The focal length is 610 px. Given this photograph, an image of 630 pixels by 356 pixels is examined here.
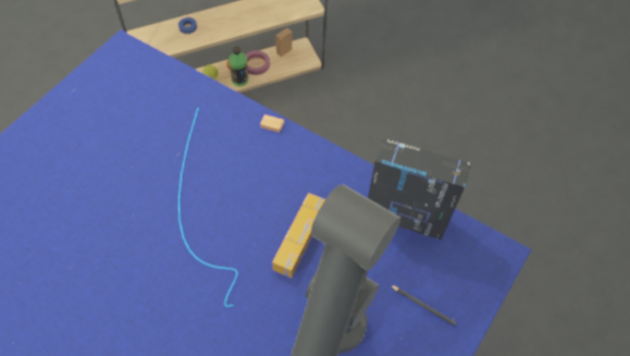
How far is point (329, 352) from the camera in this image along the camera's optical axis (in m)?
0.888

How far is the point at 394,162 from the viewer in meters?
1.159

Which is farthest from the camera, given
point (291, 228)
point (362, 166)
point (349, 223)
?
point (362, 166)

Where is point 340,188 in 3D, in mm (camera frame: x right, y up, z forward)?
(35, -15, 862)

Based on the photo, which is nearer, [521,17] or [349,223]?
[349,223]

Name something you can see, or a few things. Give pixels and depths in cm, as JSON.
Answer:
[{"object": "box", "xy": [297, 237], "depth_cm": 126.0}, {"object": "pencil", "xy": [424, 305], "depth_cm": 122.1}]

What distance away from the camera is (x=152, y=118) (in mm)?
1470

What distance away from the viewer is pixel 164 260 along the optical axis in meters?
1.263

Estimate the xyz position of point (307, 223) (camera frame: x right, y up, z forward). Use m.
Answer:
(-0.016, -0.096, 1.279)

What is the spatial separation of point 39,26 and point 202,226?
5.541ft

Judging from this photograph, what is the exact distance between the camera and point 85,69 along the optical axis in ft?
5.095

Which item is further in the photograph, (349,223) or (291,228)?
(291,228)

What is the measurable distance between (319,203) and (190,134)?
0.371 metres

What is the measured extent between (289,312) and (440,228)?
0.353m

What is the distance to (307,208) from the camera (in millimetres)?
1299

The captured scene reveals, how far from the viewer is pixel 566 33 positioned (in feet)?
8.330

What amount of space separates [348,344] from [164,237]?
1.485 ft

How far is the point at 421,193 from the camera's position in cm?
119.5
